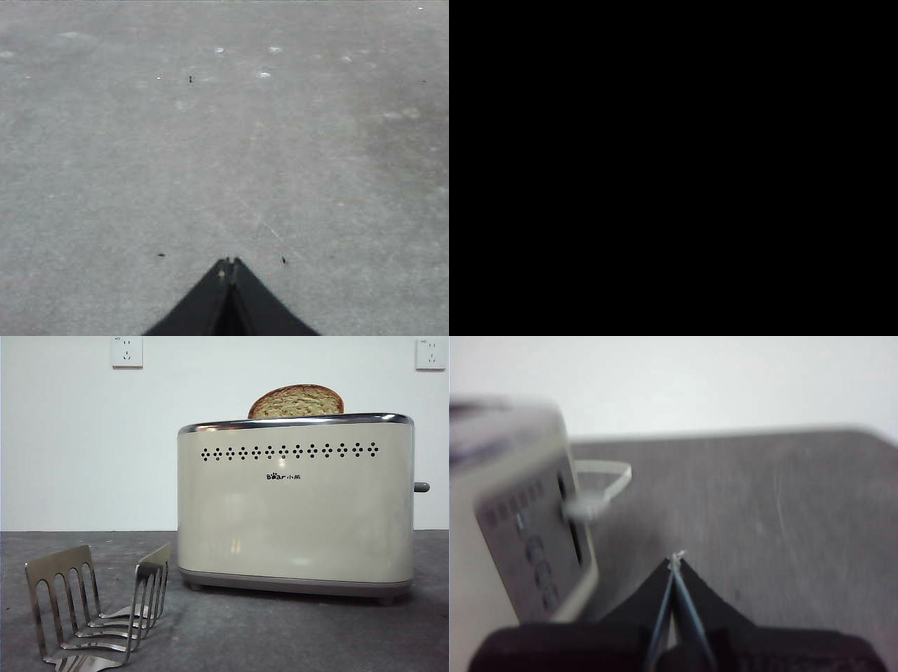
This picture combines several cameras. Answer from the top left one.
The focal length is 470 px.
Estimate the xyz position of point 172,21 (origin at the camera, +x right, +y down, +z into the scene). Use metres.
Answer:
(-0.067, -0.188, 0.607)

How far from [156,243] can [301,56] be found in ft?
1.034

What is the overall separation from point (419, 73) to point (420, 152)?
15.5 centimetres

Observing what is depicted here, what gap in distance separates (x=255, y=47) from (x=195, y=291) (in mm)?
464

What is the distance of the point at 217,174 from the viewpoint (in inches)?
13.29

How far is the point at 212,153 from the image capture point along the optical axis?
14.13 inches

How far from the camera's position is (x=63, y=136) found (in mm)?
380

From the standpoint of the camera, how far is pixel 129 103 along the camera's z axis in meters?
0.425

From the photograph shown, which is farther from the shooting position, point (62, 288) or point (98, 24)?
point (98, 24)

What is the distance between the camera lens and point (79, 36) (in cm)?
56.5

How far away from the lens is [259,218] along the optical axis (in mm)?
299

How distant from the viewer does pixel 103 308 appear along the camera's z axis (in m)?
0.241

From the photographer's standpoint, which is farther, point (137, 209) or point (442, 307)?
point (137, 209)

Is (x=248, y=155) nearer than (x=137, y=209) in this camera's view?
No

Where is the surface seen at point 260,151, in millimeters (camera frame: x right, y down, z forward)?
(28, -13, 362)

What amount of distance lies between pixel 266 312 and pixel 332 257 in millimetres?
184

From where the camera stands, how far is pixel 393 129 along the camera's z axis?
1.284 feet

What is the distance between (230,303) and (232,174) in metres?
0.230

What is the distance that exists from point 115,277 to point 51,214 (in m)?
0.073

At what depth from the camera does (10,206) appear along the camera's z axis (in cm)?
30.7

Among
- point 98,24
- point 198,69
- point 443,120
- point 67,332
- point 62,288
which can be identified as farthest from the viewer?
point 98,24

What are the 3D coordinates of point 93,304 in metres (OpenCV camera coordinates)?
(-0.068, 0.072, 0.244)

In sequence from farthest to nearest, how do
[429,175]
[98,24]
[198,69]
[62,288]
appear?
[98,24], [198,69], [429,175], [62,288]
